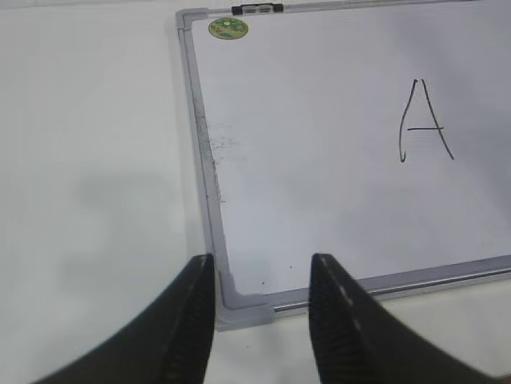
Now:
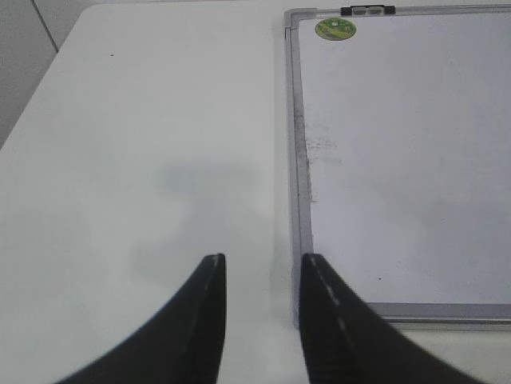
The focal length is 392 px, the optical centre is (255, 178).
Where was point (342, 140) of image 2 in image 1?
[245, 137]
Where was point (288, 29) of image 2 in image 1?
[181, 30]
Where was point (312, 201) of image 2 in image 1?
[221, 201]
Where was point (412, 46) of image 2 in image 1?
[301, 42]
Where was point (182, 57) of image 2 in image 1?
[69, 64]
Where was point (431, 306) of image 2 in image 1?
hidden
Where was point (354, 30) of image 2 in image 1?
[246, 28]
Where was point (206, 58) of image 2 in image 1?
[96, 64]
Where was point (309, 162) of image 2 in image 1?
[215, 162]
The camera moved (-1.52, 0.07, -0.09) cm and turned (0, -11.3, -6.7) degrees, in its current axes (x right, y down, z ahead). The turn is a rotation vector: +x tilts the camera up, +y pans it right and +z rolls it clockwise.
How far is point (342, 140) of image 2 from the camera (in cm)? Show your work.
Match in image 1: (245, 137)
Lens distortion: small
With the camera's turn undone = (245, 137) rotated by (0, 11.3, 6.7) degrees = (328, 140)
Disparity in x = 328 - 342 = -14 px
Pixels from centre = 328 - 255 = 73 px
Depth = (focal length * move right - pixels from centre * move ahead) / disparity = (392 * (-1.52) - 73 * (-0.09)) / (-14) = (-595.84 - (-6.57)) / (-14) = -589.27 / (-14) = 42.1 cm
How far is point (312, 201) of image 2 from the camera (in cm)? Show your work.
Match in image 1: (221, 201)
Lens distortion: small
With the camera's turn undone = (221, 201) rotated by (0, 11.3, 6.7) degrees = (296, 201)
Disparity in x = 296 - 312 = -16 px
Pixels from centre = 296 - 255 = 41 px
Depth = (focal length * move right - pixels from centre * move ahead) / disparity = (392 * (-1.52) - 41 * (-0.09)) / (-16) = (-595.84 - (-3.69)) / (-16) = -592.15 / (-16) = 37.0 cm
